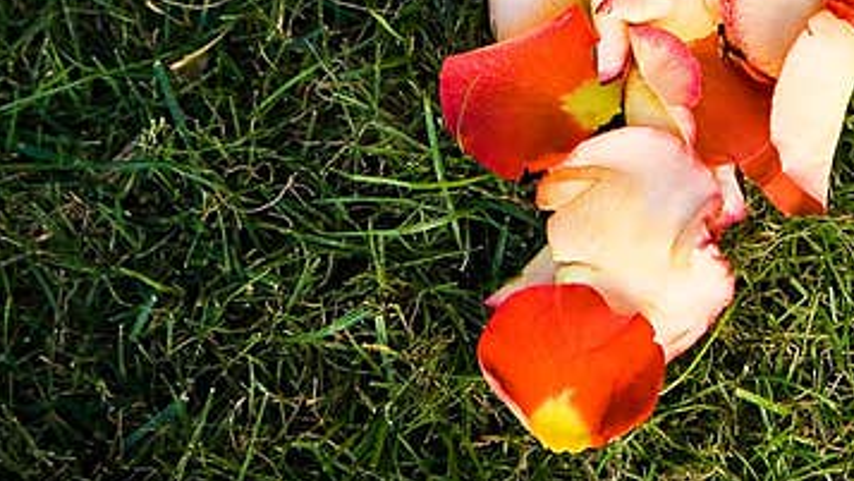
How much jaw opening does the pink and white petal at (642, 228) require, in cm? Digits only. 4.3
